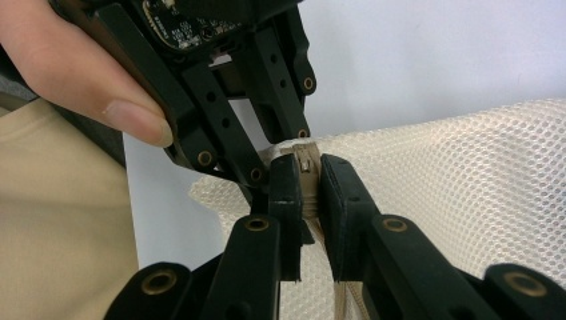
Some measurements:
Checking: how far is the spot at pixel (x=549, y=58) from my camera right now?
7.4 inches
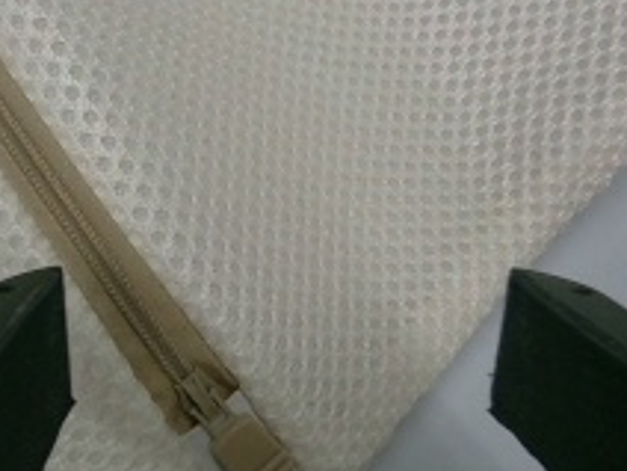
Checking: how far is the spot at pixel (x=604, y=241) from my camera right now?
6.0 inches
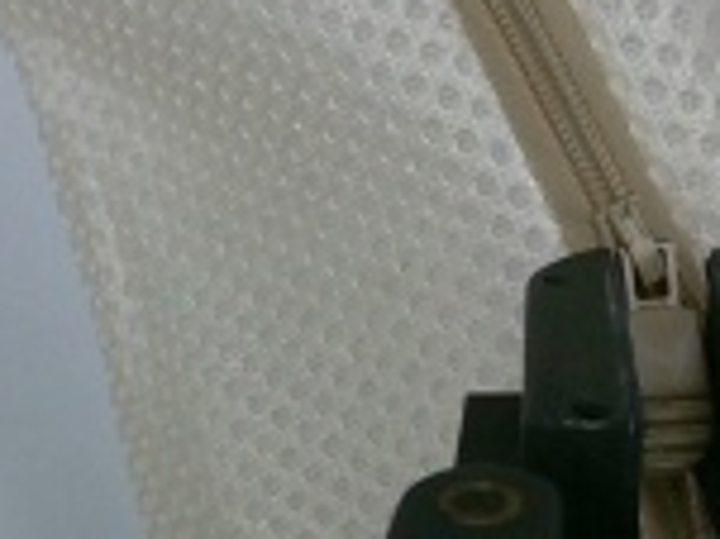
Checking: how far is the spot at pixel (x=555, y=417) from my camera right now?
2.9 inches
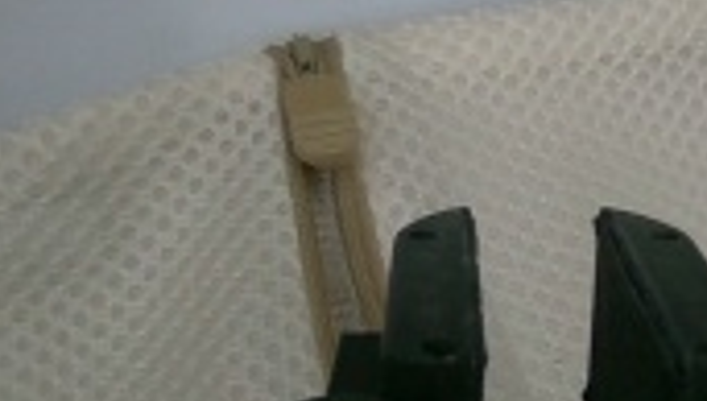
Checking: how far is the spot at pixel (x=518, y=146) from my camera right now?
6.4 inches
